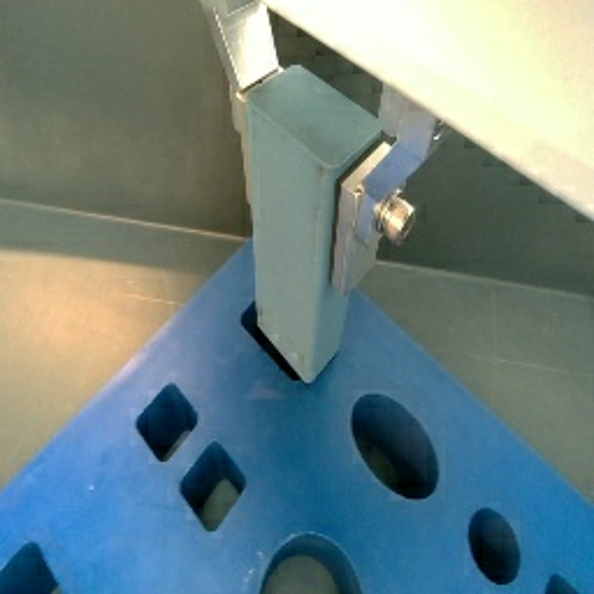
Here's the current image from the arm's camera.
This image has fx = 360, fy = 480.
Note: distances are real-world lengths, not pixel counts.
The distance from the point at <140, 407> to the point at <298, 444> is 8 cm.
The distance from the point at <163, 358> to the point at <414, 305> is 18 cm.
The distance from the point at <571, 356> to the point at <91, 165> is 37 cm.
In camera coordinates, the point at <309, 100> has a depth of 12 cm.
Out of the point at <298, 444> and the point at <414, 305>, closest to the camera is the point at <298, 444>.
